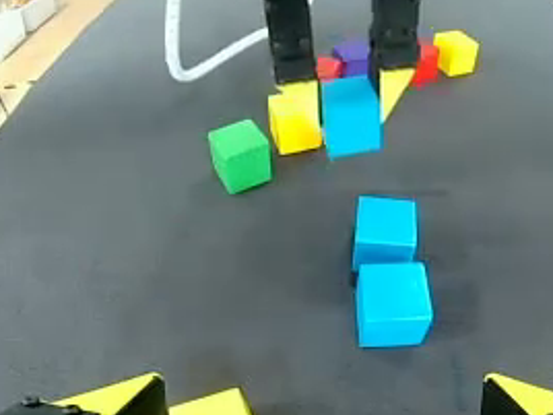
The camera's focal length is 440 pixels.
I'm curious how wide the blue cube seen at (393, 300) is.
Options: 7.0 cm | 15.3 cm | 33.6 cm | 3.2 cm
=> 3.2 cm
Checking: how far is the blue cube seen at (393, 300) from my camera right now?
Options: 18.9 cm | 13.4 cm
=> 18.9 cm
